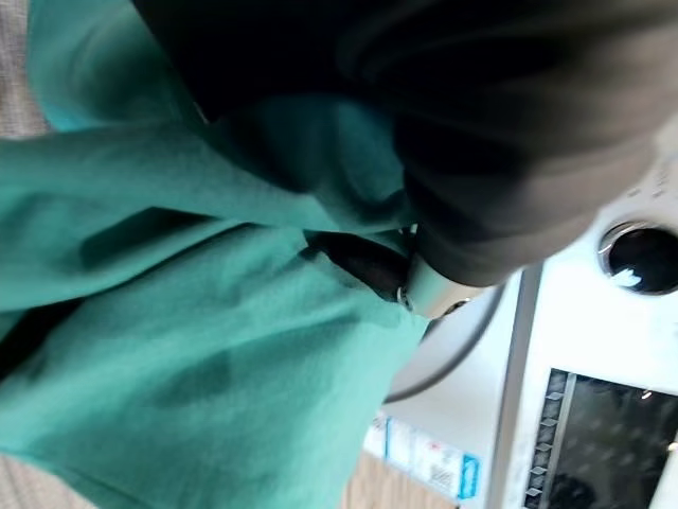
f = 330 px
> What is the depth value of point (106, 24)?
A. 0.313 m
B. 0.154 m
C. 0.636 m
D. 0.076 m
B
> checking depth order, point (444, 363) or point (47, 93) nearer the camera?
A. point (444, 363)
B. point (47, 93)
B
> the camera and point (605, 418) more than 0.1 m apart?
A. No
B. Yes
B
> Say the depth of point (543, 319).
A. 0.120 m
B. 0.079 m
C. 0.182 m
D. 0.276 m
D
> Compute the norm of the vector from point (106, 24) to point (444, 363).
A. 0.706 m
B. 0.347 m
B
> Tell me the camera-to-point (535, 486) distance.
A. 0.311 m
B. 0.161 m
A
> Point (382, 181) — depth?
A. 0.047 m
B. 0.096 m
B
